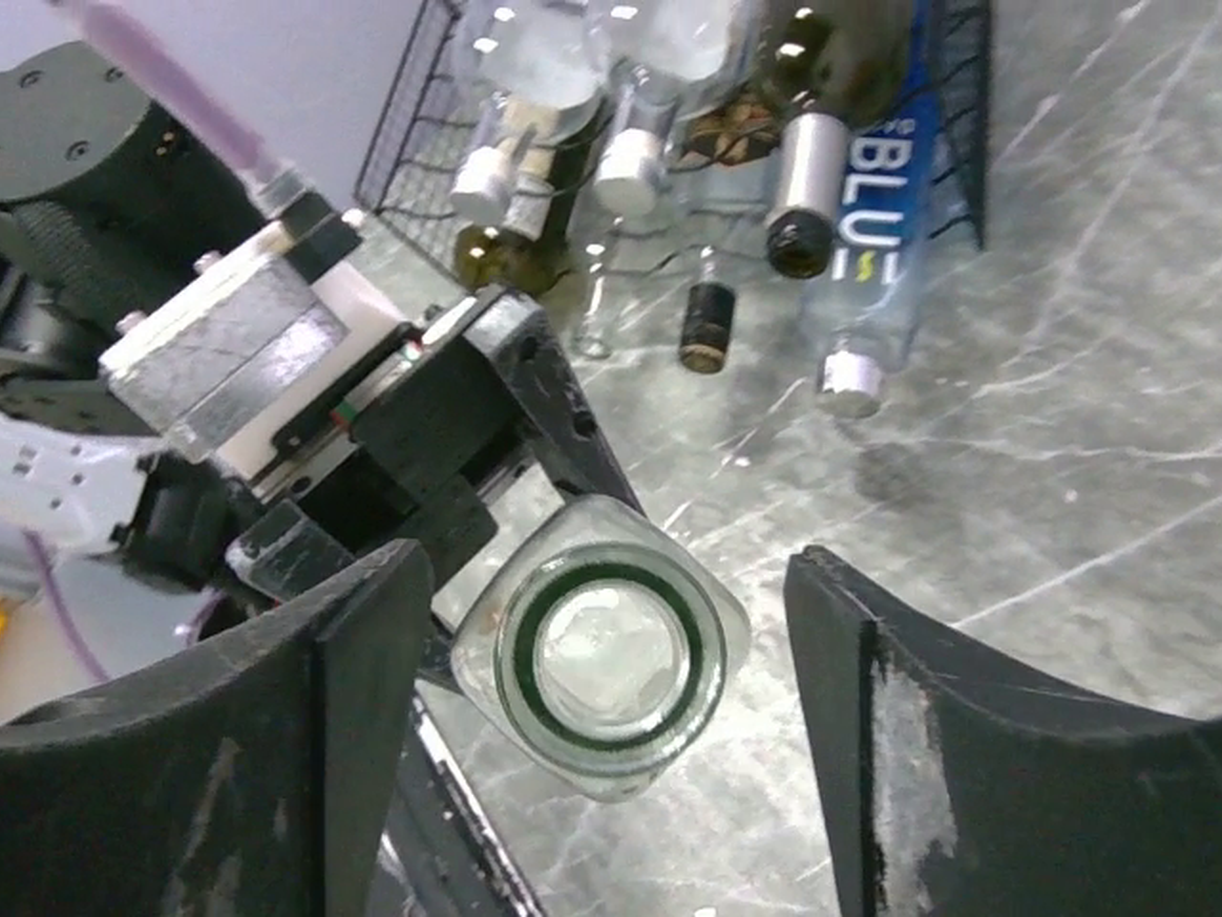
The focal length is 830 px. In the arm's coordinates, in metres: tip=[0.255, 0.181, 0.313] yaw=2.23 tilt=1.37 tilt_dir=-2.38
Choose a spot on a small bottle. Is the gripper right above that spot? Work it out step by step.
Small bottle: at (562, 654)
Where the gripper would land: (690, 612)
Gap right in the picture ≈ -0.025 m
Gap up in the picture ≈ -0.009 m
Picture right, in the arm's axes = (cos(yaw), sin(yaw)) = (cos(2.23), sin(2.23)) = (-0.612, 0.790)
Picture up, in the arm's axes = (-sin(yaw), cos(yaw)) = (-0.790, -0.612)
Move = gap right · picture right + gap up · picture up = -0.025 · (-0.612, 0.790) + (-0.009) · (-0.790, -0.612) = (0.022, -0.014) m
Target = tip + move = (0.255, 0.181) + (0.022, -0.014) = (0.277, 0.167) m
Length of the move = √(0.022² + (-0.014)²) = 0.026 m
Lined up (within 0.02 m)? 0.026 ≥ 0.02, so no
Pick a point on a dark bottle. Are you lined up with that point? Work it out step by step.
Dark bottle: at (837, 42)
Where the gripper would land: (690, 612)
Gap right in the picture ≈ 0.037 m
Gap up in the picture ≈ 0.281 m
Picture right, in the arm's axes = (cos(yaw), sin(yaw)) = (cos(2.23), sin(2.23)) = (-0.612, 0.790)
Picture up, in the arm's axes = (-sin(yaw), cos(yaw)) = (-0.790, -0.612)
Move = gap right · picture right + gap up · picture up = 0.037 · (-0.612, 0.790) + 0.281 · (-0.790, -0.612) = (-0.245, -0.143) m
Target = tip + move = (0.255, 0.181) + (-0.245, -0.143) = (0.010, 0.038) m
Length of the move = √((-0.245)² + (-0.143)²) = 0.284 m
Lined up (within 0.02 m)? 0.284 ≥ 0.02, so no
